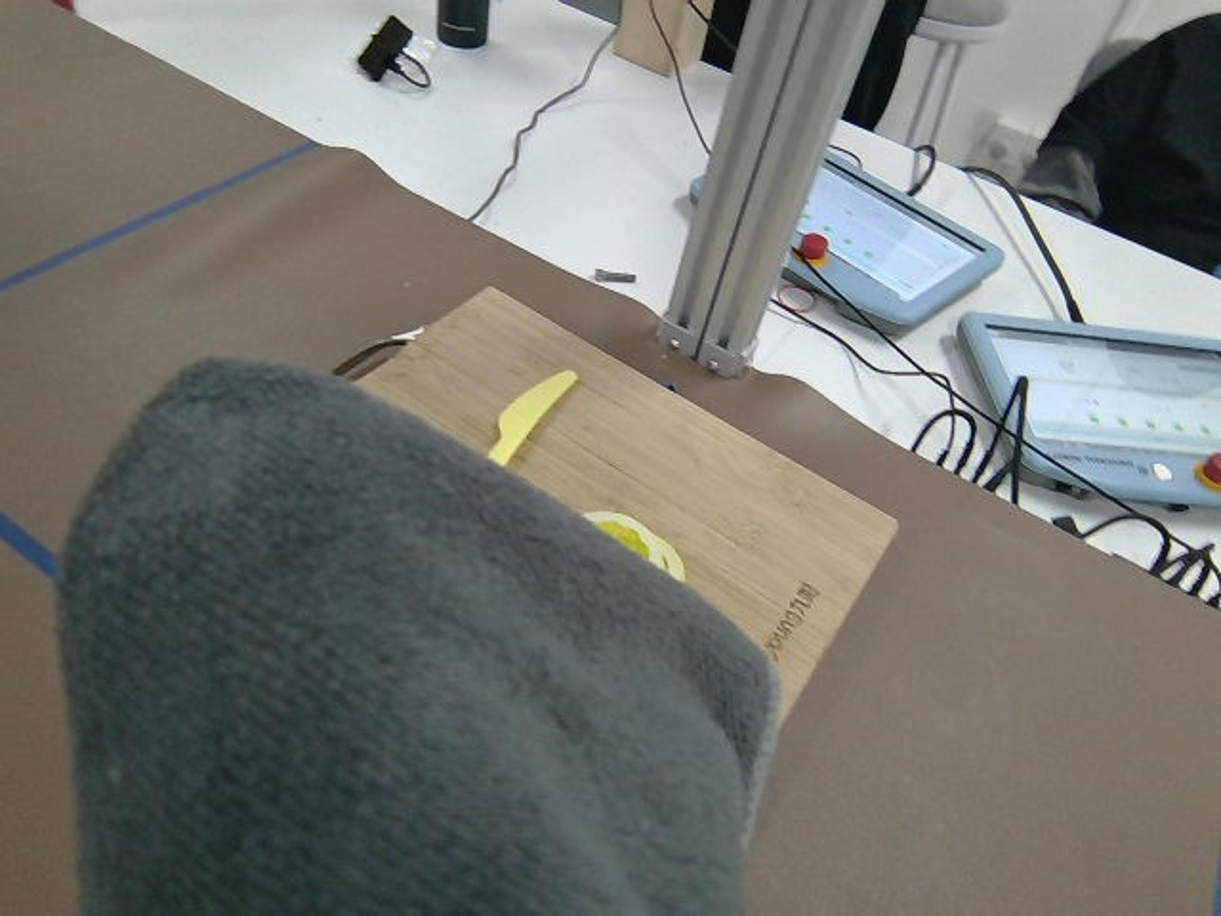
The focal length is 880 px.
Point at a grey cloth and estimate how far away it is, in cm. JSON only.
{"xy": [374, 682], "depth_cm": 10.8}
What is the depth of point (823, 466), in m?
0.585
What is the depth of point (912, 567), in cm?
54.2
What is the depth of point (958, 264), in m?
0.942
